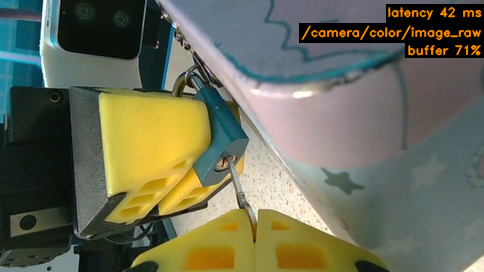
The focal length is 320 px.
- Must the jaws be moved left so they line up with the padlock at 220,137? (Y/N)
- Y
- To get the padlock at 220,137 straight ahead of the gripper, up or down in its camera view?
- up
